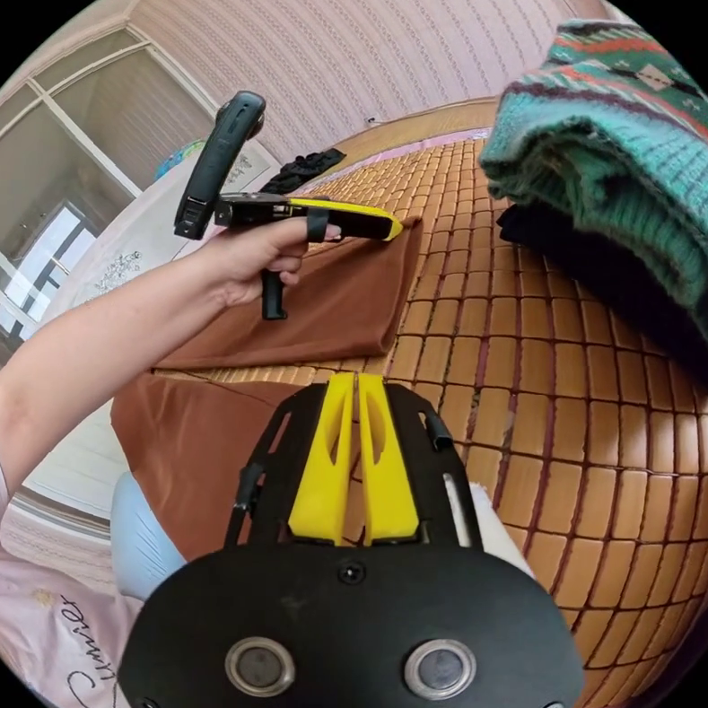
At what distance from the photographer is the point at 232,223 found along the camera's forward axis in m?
0.180

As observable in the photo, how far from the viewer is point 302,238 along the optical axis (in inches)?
8.05

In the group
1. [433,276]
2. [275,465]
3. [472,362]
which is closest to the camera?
[275,465]

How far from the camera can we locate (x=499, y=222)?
0.644 feet

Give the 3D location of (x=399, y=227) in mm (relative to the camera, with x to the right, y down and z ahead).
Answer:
(52, -145, 268)

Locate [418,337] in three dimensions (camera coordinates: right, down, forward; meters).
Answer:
(0.050, -0.013, 0.191)

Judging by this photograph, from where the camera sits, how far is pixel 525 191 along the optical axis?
5.64 inches

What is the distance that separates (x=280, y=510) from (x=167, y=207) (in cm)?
166.1

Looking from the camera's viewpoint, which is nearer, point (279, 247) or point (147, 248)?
point (279, 247)

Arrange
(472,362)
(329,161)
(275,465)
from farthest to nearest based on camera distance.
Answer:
1. (329,161)
2. (472,362)
3. (275,465)

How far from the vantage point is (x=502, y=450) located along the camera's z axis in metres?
0.120

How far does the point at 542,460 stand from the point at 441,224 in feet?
0.872

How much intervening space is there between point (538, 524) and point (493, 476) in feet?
0.121

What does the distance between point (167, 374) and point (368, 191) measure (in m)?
0.529

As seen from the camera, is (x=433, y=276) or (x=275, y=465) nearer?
(x=275, y=465)

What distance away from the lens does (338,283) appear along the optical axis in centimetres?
27.6

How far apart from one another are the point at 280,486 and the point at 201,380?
330 mm

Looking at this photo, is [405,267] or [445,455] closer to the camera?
[445,455]

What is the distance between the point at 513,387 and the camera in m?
0.135

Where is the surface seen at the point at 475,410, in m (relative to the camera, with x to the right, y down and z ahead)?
(0.074, 0.033, 0.141)

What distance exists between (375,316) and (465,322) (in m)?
0.077

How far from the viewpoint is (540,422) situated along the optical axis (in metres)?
0.116

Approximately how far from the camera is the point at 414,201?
33.0 cm
